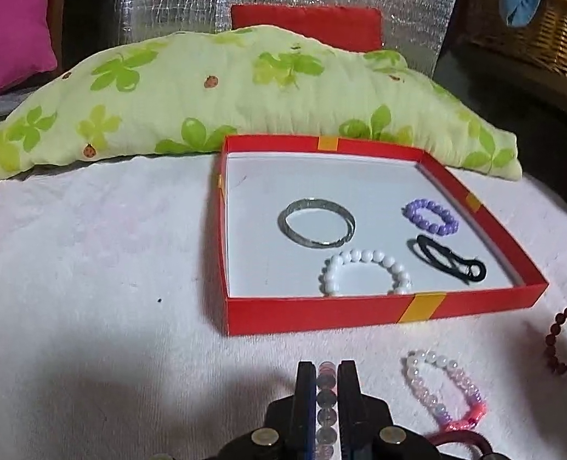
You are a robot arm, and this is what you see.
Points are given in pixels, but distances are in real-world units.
[INFO] point (483, 434) / point (304, 73) distance: 17.4 in
[INFO] dist point (432, 421) to point (401, 92): 16.7 in
[INFO] point (483, 434) depth: 5.7 in
